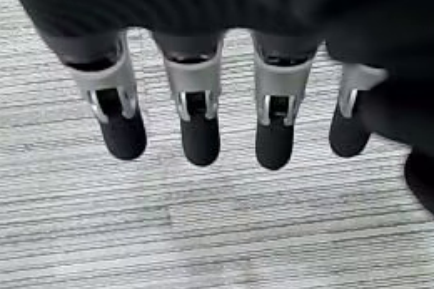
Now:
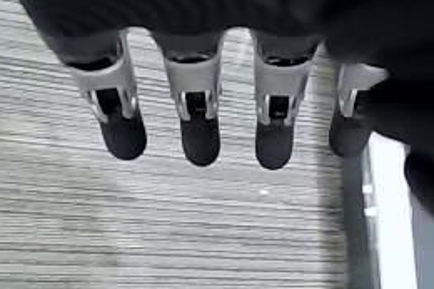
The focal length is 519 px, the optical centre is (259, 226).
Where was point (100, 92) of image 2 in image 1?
on the gripper
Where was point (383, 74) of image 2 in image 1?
on the gripper
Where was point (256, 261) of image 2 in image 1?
out of view
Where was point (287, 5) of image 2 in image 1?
on the gripper
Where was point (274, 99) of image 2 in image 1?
on the gripper
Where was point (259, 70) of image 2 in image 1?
on the gripper
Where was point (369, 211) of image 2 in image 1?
out of view
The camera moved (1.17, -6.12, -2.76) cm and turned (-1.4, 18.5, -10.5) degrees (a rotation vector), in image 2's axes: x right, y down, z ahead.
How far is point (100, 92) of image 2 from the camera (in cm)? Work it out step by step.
Same point in image 1: it moves with the camera, so can't triangulate
Depth by eye ≈ 15.0 cm
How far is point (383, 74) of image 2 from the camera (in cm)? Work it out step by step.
Same point in image 1: it moves with the camera, so can't triangulate
Depth by eye ≈ 9.6 cm
